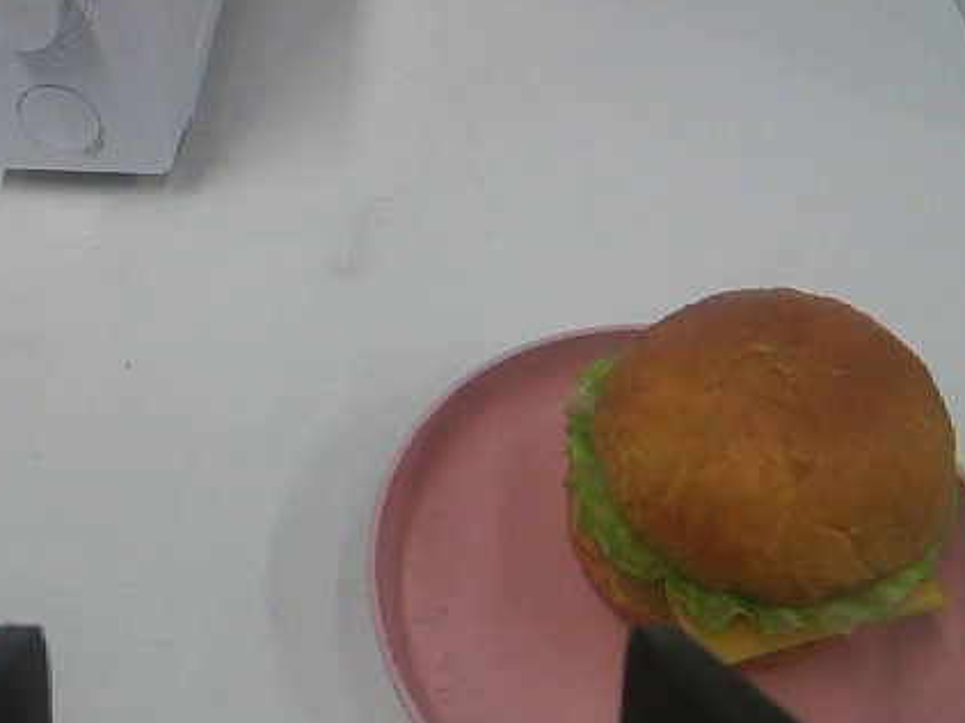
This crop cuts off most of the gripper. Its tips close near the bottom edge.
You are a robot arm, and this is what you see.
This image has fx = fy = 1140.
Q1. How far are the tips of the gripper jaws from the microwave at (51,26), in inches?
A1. Close to 15.3 in.

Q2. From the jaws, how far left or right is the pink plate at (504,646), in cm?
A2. From here, 5.8 cm to the right.

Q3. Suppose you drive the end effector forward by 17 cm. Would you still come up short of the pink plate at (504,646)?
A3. yes

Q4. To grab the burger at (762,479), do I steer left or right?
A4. Looks like right.

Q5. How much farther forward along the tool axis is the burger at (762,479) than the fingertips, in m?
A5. 0.173 m.

